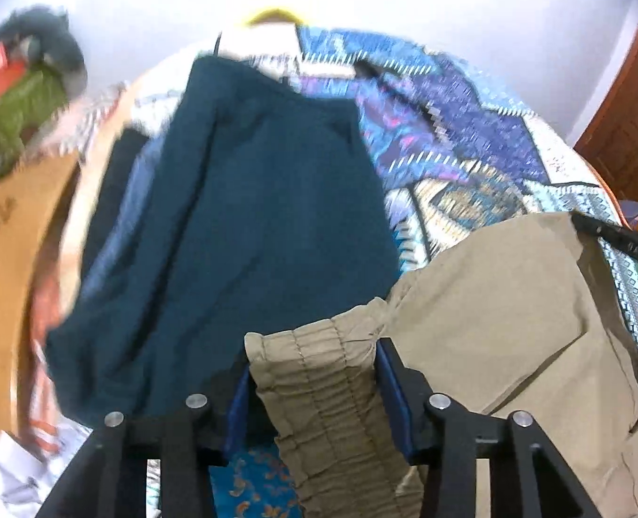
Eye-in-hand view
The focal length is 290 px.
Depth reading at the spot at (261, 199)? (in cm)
21.2 cm
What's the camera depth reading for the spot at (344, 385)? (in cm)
11.2 cm
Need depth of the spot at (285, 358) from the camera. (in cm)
11.1 cm
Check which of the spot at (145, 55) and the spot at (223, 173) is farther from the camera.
the spot at (145, 55)
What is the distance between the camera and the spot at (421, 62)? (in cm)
40.7 cm
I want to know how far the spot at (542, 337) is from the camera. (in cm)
12.3 cm
